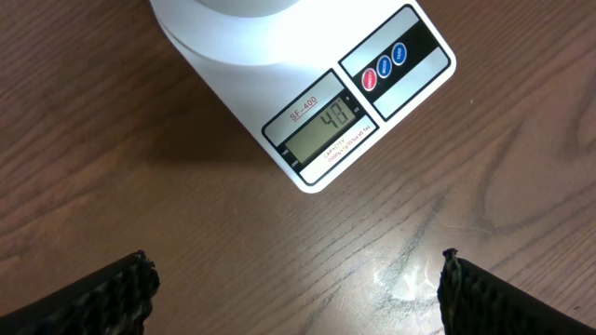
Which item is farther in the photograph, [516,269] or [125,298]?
[516,269]

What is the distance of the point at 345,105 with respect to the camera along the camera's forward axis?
0.22m

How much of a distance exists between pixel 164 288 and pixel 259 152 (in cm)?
12.9

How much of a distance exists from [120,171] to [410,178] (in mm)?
224

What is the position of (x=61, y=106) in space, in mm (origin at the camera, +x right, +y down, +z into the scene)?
(-183, -47, 230)

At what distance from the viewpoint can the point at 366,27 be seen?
21.4 centimetres

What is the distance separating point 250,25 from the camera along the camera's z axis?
191 millimetres

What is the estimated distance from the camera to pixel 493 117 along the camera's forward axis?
0.24 m

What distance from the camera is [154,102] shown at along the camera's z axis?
0.761 feet

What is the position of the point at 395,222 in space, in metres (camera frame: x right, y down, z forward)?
(0.074, 0.043, 0.237)

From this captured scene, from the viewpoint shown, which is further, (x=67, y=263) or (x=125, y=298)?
(x=67, y=263)

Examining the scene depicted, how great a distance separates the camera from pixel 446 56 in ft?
0.73

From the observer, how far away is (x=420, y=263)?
0.24m

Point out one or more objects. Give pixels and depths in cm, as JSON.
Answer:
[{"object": "display", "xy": [322, 126], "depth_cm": 21.6}]

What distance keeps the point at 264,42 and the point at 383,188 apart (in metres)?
0.14

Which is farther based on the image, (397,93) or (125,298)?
(397,93)

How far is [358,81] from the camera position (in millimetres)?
217

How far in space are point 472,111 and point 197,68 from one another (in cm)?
21.1
